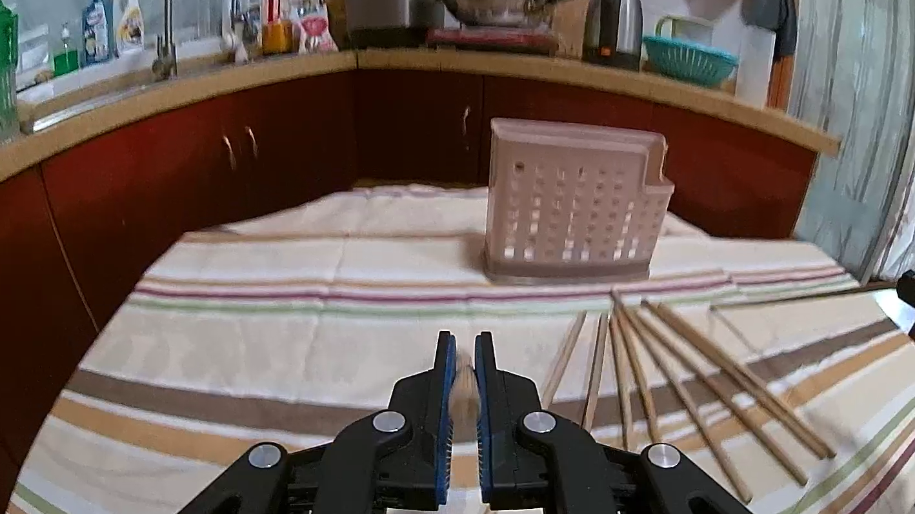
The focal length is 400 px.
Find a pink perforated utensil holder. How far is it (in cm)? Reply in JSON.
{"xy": [578, 198], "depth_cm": 34.6}
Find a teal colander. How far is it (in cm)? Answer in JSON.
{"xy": [689, 61], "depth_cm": 81.5}
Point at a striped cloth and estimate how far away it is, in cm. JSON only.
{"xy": [284, 326], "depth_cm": 31.1}
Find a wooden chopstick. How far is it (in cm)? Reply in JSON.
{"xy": [739, 373], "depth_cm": 27.5}
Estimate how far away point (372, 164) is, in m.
1.035
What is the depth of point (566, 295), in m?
0.371
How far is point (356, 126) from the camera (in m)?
0.990
